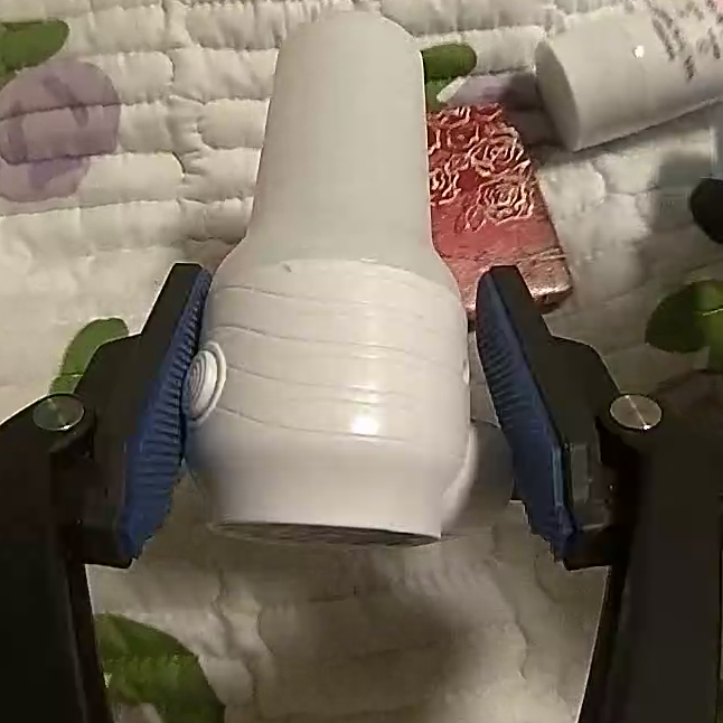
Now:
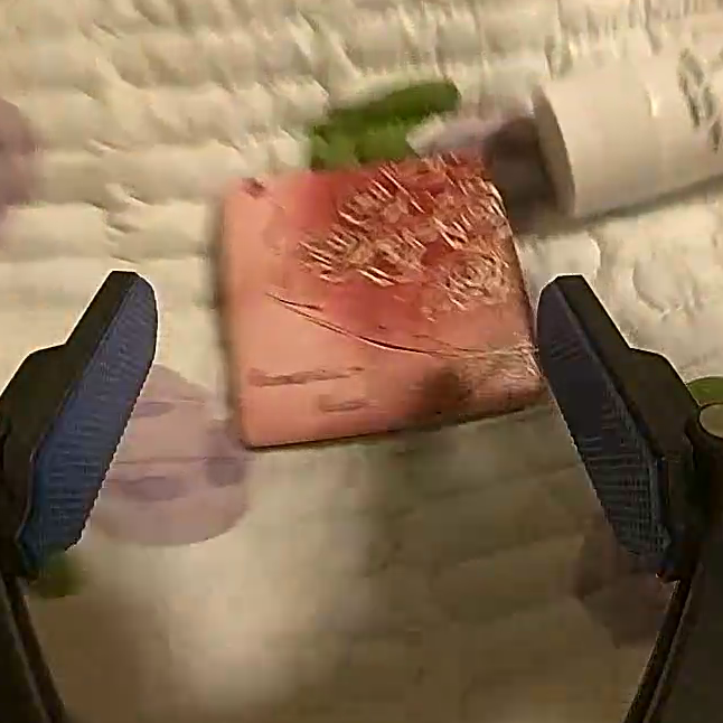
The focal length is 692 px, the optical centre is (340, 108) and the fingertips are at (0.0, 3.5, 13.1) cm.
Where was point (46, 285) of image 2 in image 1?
[123, 227]
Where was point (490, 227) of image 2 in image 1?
[513, 160]
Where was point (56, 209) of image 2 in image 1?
[135, 158]
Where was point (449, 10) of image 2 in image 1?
out of view
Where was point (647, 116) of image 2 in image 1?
[633, 56]
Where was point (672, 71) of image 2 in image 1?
[648, 21]
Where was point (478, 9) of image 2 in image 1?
out of view
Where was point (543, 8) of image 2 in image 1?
out of view
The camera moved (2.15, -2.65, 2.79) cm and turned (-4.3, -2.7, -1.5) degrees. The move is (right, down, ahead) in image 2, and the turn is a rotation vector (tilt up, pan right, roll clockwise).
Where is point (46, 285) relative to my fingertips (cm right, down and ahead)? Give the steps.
In image 1: (123, 227)
Lens distortion: too large to triangulate
Depth ≈ 15.5 cm
Right of the camera ≈ -7.2 cm
Down from the camera ≈ 4.3 cm
Offset = (right, down, depth) − fingertips = (-7.2, 4.3, 15.5) − (0.0, 3.5, 13.1) = (-7.2, 0.8, 2.4) cm
Would closing now pinch that exact spot? no
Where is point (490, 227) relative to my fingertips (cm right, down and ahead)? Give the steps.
In image 1: (513, 160)
Lens distortion: small
Without the rotation = (513, 160) rotated by (4.3, 2.7, 1.5) degrees = (547, 113)
Disparity in y = 113 − 227 = -114 px
Pixels from centre = 113 − 108 = 5 px
Depth = (focal length × move down − pixels from centre × move ahead) / disparity = (692 × (-2.65) − 5 × 2.79) / (-114) = (-1833.8 − 13.95) / (-114) = -1847.75 / (-114) = 16.2 cm
Right of the camera = (x − centre x) × depth / focal length = (490 − 340) × 16.2 / 692 = 3.5 cm
Down from the camera = (y − centre y) × depth / focal length = (227 − 108) × 16.2 / 692 = 2.8 cm
Offset = (right, down, depth) − fingertips = (3.5, 2.8, 16.2) − (0.0, 3.5, 13.1) = (3.5, -0.7, 3.1) cm
Would closing now pinch that exact spot? no
